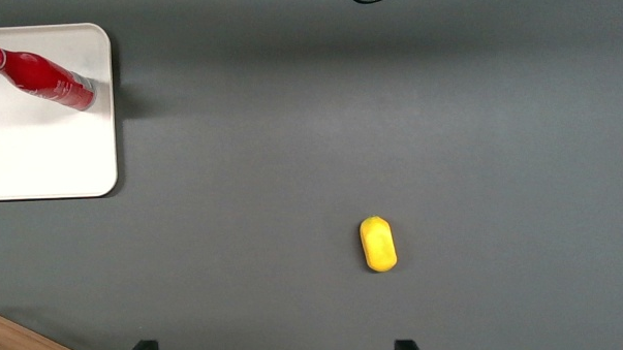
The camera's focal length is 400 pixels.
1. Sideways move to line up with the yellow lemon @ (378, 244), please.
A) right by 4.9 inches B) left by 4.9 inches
A
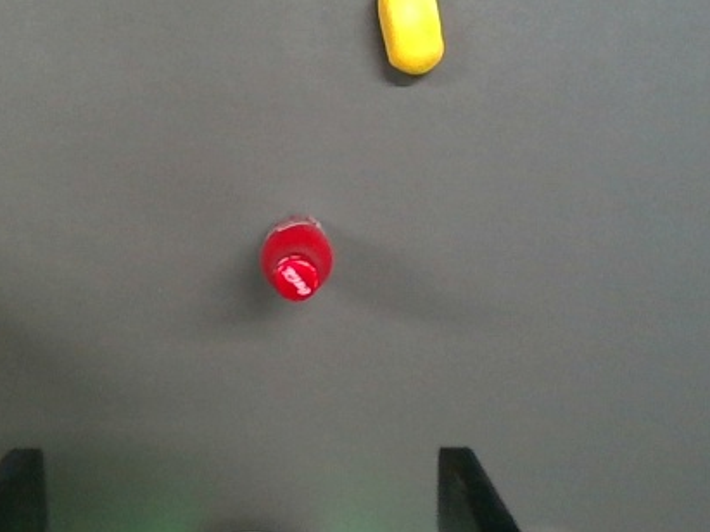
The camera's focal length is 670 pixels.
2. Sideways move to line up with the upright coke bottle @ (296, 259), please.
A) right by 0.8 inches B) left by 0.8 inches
A
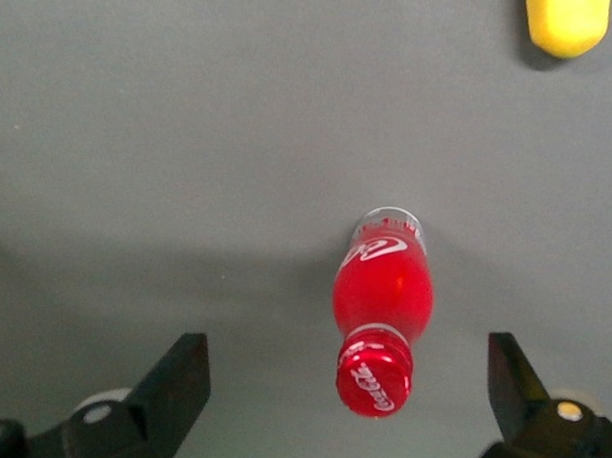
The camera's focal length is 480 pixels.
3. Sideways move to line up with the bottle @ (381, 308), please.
right by 0.5 inches
